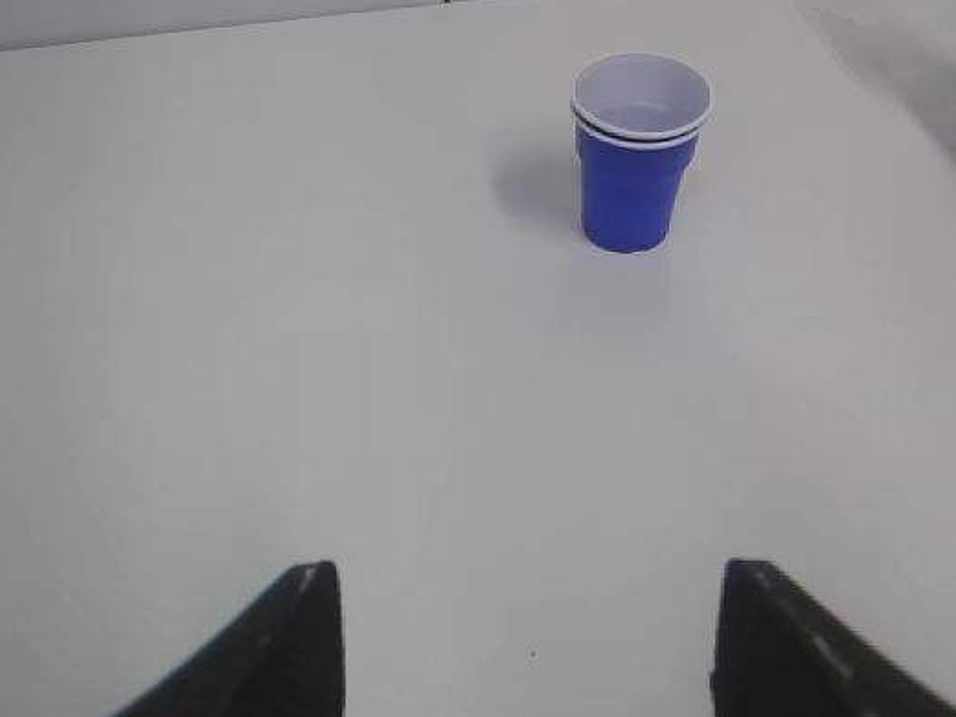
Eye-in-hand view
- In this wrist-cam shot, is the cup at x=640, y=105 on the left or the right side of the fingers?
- Right
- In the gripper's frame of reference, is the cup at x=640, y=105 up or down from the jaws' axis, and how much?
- 1.6 inches up
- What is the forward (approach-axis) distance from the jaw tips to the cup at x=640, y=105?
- 16.1 inches
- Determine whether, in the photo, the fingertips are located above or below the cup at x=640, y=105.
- Below
